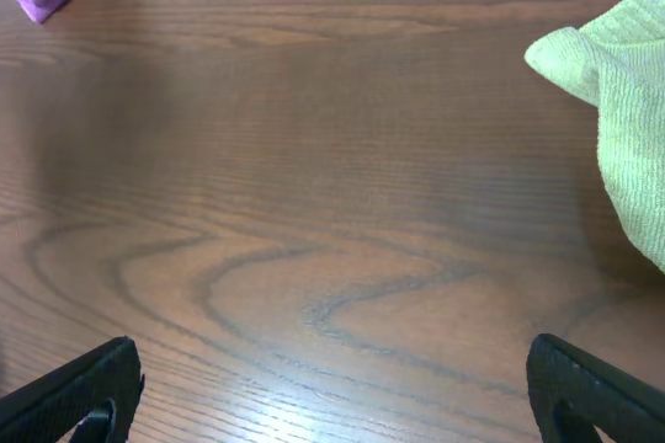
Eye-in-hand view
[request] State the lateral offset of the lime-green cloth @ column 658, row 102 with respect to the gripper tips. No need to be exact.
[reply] 15 centimeters to the right
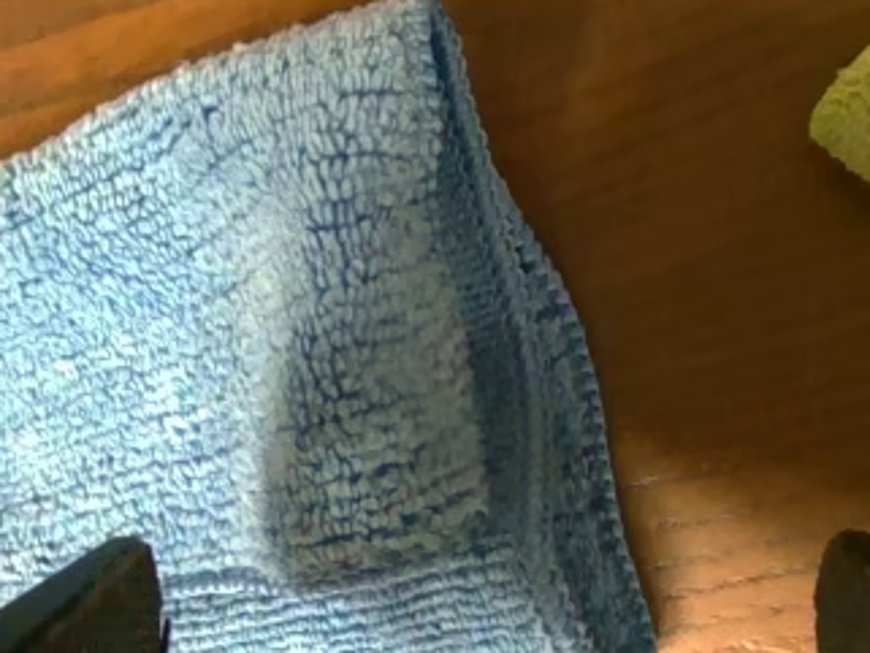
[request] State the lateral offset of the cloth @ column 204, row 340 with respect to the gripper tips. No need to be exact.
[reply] 4 centimeters to the left
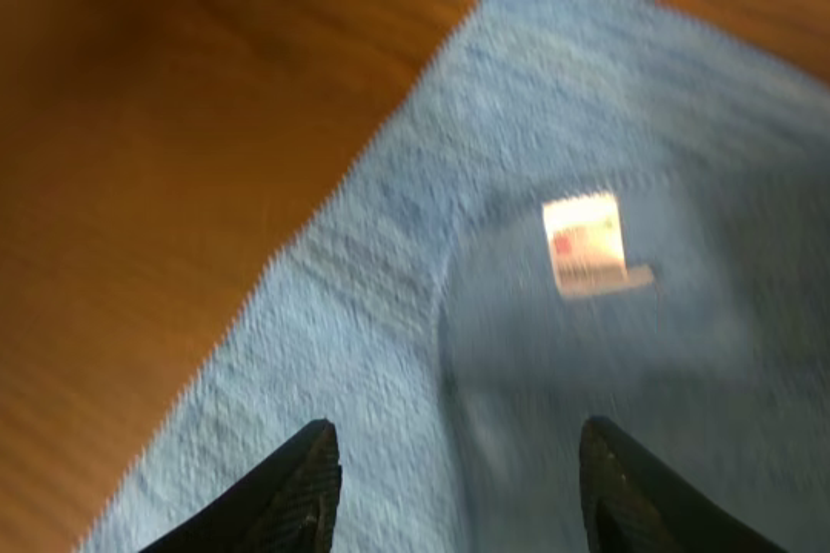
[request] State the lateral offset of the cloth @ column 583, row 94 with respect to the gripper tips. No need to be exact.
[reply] 4 centimeters to the right
